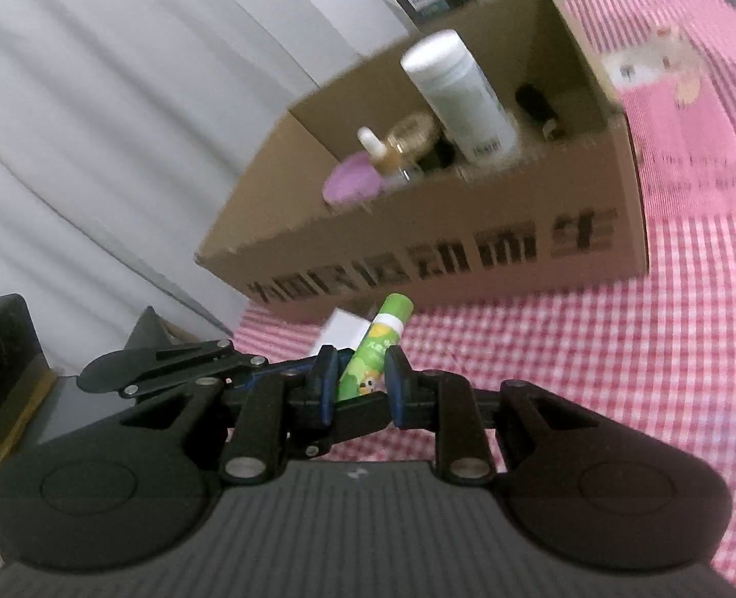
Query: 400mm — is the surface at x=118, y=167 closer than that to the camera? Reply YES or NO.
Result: NO.
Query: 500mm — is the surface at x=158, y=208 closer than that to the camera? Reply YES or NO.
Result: NO.
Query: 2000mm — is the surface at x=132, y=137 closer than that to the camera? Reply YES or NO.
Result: YES.
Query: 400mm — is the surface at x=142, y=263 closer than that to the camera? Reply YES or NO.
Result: NO.
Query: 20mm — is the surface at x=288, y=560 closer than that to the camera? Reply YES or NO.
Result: NO.
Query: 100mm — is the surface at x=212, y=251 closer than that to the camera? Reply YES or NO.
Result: NO.
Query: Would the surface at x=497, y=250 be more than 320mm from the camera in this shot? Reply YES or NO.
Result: NO.
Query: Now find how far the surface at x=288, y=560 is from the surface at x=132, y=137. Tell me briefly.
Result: The distance is about 1403mm.
